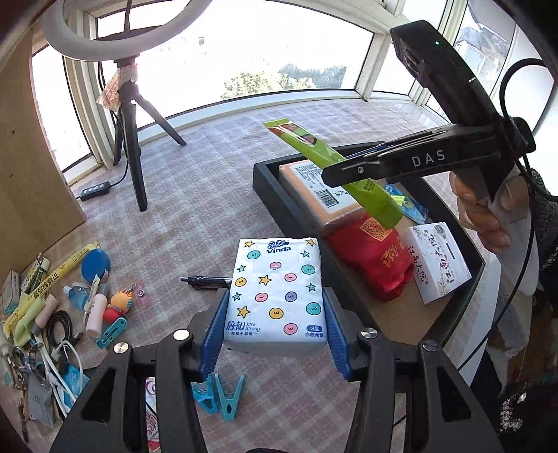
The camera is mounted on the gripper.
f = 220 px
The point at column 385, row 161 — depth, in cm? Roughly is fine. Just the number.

11

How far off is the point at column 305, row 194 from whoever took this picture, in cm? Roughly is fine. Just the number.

27

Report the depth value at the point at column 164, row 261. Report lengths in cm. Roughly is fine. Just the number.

24

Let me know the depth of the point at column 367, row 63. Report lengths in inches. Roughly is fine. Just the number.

22

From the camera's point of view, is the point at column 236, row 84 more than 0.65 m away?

no

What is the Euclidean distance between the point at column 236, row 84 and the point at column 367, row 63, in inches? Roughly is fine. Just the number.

22

